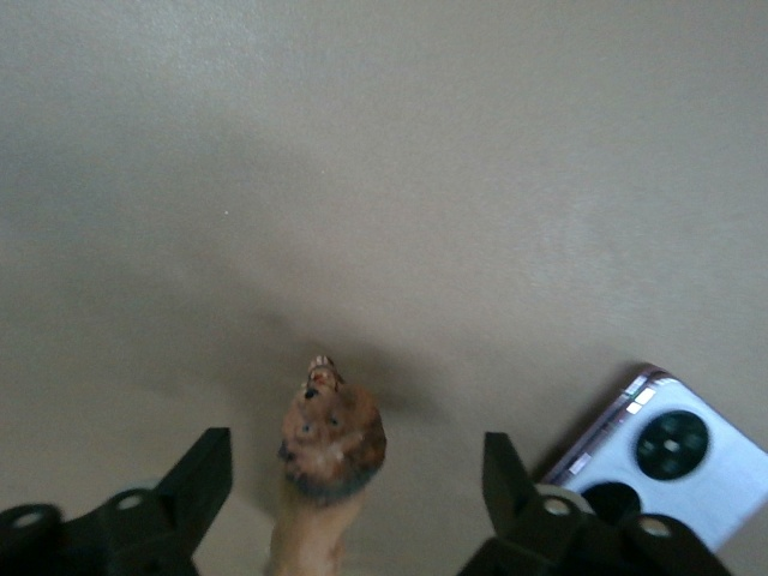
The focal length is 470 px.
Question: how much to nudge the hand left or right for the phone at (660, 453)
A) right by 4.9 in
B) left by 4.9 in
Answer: A

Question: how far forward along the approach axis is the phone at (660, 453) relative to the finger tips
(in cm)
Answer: 2.9 cm

